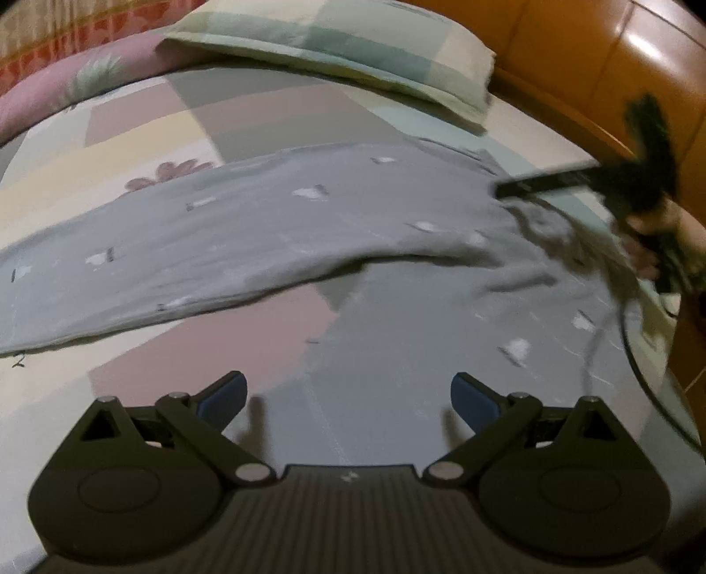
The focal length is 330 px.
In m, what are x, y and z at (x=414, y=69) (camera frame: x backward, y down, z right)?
(-0.449, -0.386, 0.108)

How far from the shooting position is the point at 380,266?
23.5cm

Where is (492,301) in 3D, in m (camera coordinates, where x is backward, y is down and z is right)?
(-0.235, 0.002, 0.108)

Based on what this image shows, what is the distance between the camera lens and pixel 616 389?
0.668 ft

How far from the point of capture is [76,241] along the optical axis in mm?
216

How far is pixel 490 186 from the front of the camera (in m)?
0.337

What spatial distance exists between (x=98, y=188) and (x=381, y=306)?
0.318 meters

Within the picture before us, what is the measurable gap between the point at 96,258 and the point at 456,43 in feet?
2.082

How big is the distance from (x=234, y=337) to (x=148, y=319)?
0.062m

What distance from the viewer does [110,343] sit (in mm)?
173

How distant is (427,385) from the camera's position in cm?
18.8

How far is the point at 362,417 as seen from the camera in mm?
171

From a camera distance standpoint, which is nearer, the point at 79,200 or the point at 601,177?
the point at 601,177

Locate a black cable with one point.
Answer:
[623,328]

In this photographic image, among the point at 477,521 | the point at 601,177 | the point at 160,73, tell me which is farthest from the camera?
the point at 160,73

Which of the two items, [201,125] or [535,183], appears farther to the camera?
[201,125]

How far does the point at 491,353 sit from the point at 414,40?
1.756ft

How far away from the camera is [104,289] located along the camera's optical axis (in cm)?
19.4
